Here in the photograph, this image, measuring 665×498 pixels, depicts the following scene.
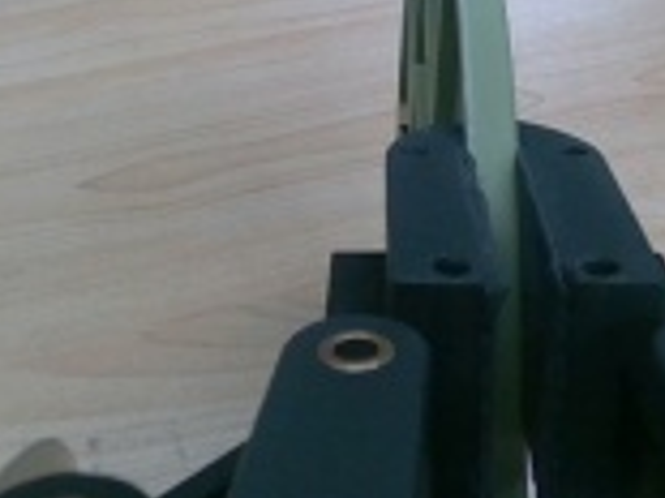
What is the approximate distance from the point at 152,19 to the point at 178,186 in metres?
0.074

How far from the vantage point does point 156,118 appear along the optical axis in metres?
0.304

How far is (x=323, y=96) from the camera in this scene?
313 mm

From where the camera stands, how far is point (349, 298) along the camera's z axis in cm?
8.9

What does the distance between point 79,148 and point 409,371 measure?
24.2 centimetres

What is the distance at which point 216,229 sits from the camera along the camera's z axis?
0.923ft

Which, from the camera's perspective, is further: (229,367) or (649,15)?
(649,15)

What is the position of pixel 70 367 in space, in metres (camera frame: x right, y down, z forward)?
(-0.069, 0.031, 0.256)

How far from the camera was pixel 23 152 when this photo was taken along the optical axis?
293mm

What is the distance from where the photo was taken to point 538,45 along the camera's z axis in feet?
1.095

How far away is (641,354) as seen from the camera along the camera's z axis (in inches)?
3.04

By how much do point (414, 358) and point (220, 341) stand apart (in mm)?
193

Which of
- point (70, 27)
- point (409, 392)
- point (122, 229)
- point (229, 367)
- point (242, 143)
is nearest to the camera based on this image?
point (409, 392)

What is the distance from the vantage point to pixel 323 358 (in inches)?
2.88

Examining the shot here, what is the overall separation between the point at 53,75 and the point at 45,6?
3.4 centimetres

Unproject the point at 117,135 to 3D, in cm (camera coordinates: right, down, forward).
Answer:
(-6.8, -3.7, 29.8)

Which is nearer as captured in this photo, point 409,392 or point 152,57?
point 409,392
